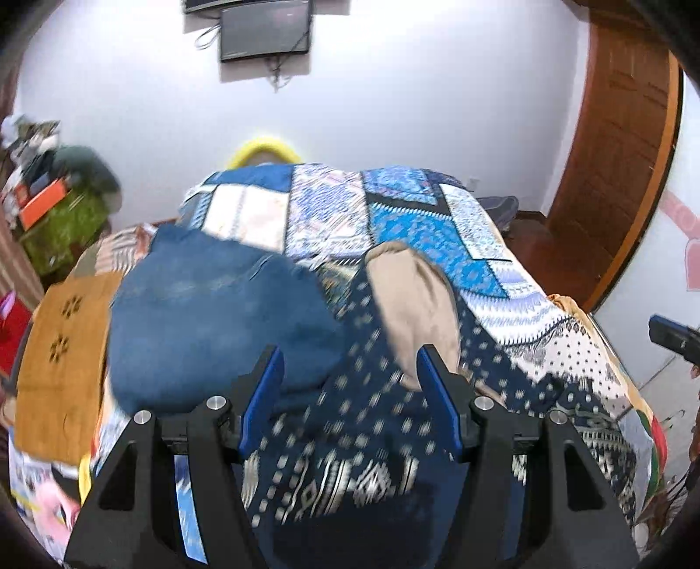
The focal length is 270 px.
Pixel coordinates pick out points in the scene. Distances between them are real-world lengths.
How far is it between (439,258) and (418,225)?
98 mm

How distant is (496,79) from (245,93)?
1344mm

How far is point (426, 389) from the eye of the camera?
97 mm

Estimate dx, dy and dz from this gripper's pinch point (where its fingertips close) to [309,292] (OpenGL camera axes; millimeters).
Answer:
(-39, 26, -122)

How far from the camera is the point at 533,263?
1.39 m

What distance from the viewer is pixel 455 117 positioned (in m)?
1.19

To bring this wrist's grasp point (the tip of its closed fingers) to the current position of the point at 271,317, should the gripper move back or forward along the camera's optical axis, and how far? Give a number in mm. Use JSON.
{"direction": "forward", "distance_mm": 104}

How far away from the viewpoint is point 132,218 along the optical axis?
112.2 centimetres

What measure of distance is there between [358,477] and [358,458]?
0.02m

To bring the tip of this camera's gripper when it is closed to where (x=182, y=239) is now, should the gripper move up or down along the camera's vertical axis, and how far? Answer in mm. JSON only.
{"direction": "up", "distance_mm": 90}

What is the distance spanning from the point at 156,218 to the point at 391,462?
1575 mm

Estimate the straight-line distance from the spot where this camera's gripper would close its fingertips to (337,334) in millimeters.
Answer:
111

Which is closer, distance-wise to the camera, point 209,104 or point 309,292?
point 309,292

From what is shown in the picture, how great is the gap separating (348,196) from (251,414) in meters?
0.53

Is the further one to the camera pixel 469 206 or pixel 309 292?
pixel 469 206

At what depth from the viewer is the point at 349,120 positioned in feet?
3.71

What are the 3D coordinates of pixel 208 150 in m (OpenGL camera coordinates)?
(-0.685, 0.638, -1.049)

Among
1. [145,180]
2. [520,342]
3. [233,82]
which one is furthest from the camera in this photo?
[145,180]

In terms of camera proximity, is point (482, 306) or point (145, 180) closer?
point (482, 306)

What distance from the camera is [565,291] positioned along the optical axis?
1.24m

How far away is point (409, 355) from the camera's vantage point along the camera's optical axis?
27.0cm

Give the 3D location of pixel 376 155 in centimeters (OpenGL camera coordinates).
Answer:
(13.5, 66.8, -129.1)

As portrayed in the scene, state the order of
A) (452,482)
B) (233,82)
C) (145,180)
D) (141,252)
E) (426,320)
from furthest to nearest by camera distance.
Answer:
(145,180), (233,82), (141,252), (426,320), (452,482)

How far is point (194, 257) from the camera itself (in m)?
0.28

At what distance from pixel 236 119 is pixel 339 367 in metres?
1.24

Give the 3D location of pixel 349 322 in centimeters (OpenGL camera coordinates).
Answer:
(-0.1, -4.0, -27.0)

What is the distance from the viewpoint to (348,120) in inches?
44.52
